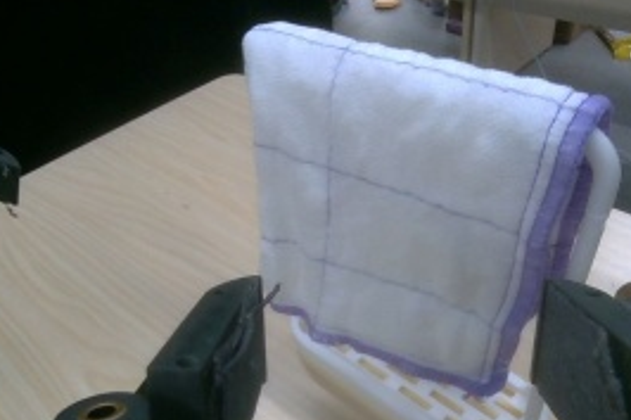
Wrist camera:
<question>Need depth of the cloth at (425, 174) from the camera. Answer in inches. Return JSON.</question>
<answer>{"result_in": 7}</answer>
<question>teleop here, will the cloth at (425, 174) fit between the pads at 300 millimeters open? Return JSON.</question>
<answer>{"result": true}</answer>
